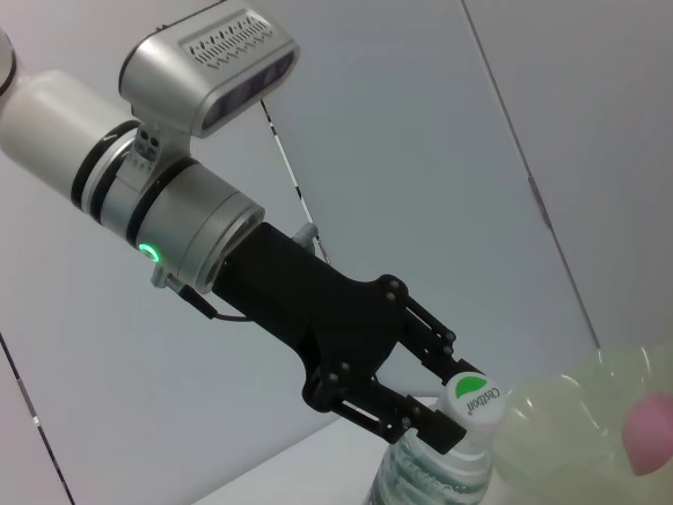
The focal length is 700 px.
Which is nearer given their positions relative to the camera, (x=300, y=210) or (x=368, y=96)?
(x=368, y=96)

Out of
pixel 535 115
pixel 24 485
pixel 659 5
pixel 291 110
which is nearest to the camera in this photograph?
pixel 659 5

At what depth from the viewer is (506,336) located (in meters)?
0.711

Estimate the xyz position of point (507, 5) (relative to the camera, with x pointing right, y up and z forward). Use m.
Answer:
(0.136, 0.196, 0.562)

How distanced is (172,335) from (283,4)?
0.415 meters

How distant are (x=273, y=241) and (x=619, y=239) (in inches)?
12.30

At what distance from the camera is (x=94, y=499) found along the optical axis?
795 mm

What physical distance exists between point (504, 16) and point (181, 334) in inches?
20.61

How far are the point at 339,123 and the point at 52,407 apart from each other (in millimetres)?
456

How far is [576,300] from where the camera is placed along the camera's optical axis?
61.7 centimetres

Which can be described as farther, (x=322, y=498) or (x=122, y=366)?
(x=122, y=366)

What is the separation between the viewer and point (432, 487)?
0.389m

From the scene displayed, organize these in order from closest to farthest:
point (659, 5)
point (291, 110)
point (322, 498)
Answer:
point (659, 5), point (322, 498), point (291, 110)

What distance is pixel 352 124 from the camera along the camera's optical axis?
31.34 inches

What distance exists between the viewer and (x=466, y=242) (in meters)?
0.709

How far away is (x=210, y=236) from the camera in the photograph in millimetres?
359

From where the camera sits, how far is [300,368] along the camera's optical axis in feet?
3.027

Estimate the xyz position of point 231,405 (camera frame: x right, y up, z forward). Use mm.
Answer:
(-132, -192, 875)

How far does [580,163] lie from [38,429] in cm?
62.7

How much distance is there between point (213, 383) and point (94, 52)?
0.428 metres

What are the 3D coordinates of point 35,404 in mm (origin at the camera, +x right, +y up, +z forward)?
(-333, -169, 782)

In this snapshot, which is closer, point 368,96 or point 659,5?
point 659,5

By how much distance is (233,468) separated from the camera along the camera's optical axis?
86.4cm
